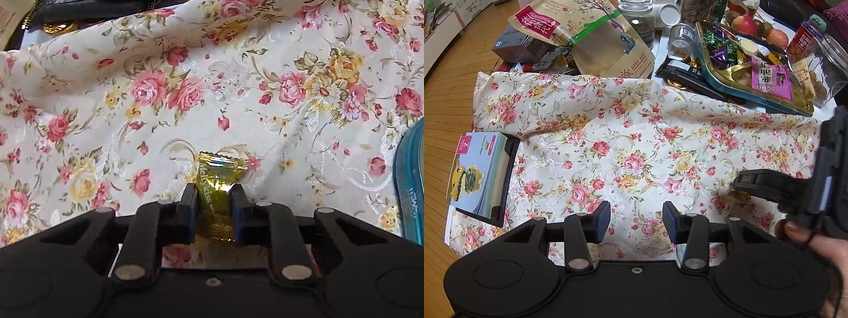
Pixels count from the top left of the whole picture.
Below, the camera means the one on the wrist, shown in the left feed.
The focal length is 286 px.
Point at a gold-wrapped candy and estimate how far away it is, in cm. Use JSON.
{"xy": [214, 196], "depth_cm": 13.3}
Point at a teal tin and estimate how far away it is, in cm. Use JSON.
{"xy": [406, 176], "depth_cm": 14.4}
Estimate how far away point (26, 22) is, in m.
0.22
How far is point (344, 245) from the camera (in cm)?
6.4
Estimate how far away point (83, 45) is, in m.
0.17
